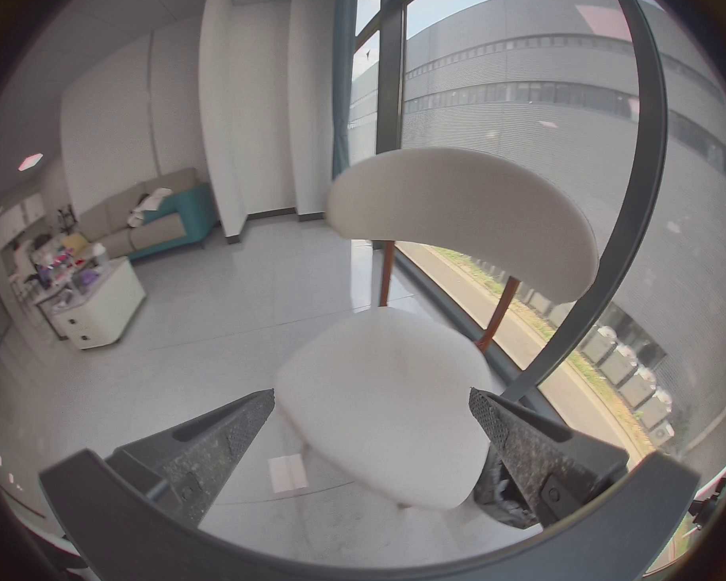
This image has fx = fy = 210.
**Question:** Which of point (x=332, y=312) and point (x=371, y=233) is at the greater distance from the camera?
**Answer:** point (x=332, y=312)

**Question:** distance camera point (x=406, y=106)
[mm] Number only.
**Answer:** 1095

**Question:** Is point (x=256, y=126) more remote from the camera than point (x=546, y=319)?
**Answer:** Yes.

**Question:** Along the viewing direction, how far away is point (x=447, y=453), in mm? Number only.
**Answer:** 251

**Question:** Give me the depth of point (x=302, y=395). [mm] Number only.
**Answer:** 337

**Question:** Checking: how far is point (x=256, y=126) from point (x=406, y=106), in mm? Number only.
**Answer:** 1581

